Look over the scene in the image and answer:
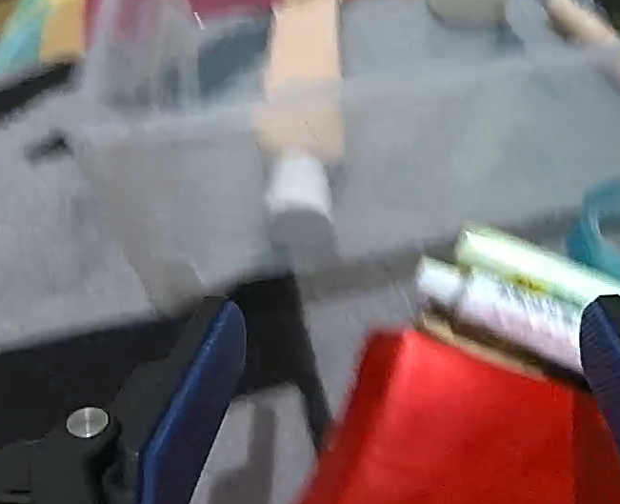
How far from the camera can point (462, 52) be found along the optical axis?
0.805 ft

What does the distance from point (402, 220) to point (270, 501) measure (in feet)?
0.30

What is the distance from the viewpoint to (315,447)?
15.5 cm

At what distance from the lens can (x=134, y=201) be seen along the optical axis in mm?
142

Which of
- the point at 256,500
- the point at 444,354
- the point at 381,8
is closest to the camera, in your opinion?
the point at 444,354

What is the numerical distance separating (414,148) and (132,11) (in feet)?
0.34

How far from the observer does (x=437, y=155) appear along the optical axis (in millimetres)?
153

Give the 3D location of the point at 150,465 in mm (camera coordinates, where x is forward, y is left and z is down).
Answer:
(76, 23, 30)

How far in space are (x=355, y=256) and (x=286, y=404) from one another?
0.05 m

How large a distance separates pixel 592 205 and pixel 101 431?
0.16 metres

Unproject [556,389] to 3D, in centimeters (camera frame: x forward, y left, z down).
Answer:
(12.2, -5.4, 3.3)

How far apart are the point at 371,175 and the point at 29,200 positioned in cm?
13.1

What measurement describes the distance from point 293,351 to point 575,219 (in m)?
0.11

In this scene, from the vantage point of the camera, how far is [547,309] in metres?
0.14

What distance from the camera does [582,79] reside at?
0.14 m

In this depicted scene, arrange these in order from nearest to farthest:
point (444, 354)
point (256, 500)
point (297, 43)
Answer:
point (444, 354) → point (256, 500) → point (297, 43)

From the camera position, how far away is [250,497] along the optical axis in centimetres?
14.8

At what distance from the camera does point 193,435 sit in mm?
91

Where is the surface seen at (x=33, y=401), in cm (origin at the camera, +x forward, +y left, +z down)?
(16.4, 8.6, 4.8)

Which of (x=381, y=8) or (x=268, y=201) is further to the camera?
(x=381, y=8)

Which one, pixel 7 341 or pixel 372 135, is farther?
pixel 7 341

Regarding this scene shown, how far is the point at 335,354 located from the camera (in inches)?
6.70

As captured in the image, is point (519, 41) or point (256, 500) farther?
point (519, 41)
